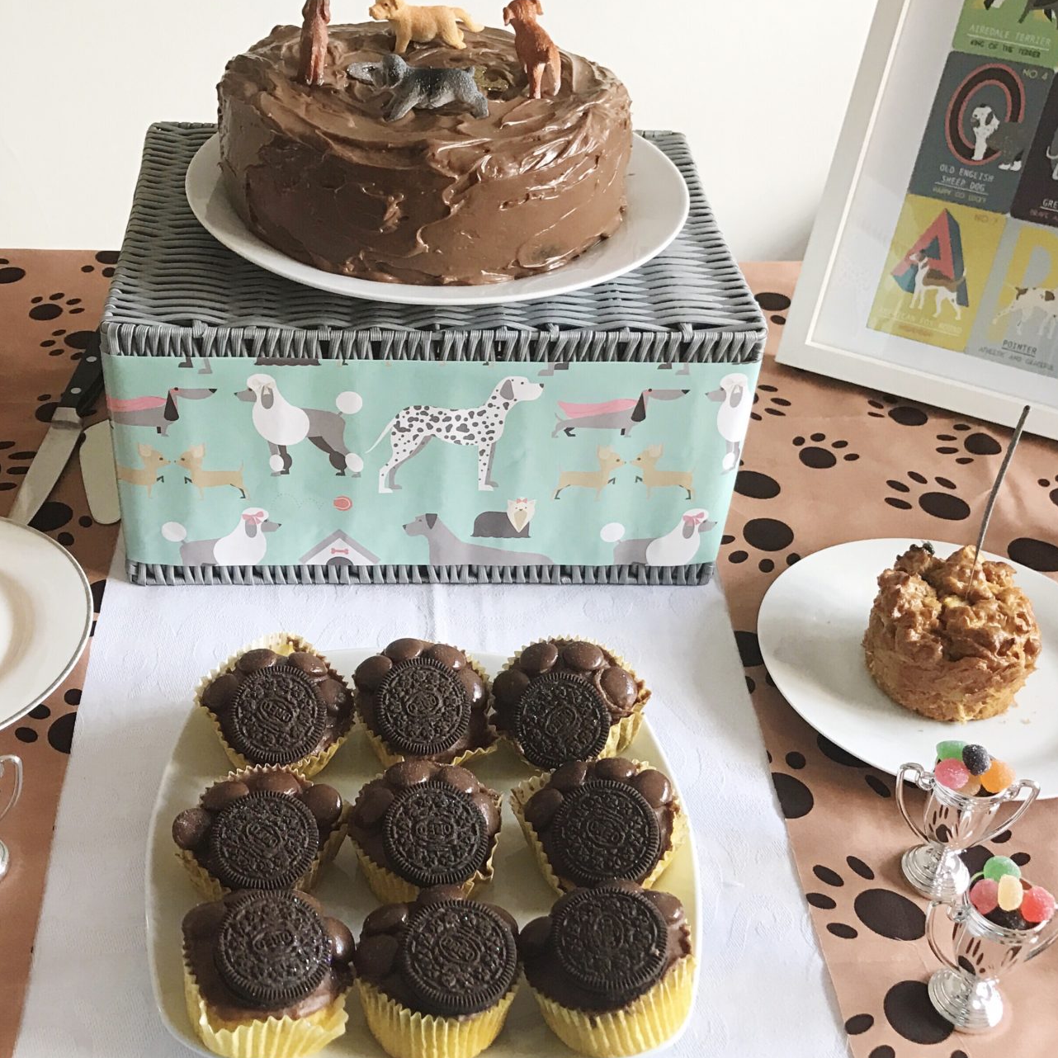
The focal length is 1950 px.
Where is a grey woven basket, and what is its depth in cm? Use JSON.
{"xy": [335, 326], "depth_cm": 97.1}
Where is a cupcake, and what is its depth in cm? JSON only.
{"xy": [258, 833], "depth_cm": 82.9}
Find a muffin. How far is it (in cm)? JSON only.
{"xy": [950, 635], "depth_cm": 93.2}
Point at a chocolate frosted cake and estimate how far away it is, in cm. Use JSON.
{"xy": [422, 160], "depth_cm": 93.2}
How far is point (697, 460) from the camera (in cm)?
101.9
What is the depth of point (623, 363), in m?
0.98
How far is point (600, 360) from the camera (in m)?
0.98
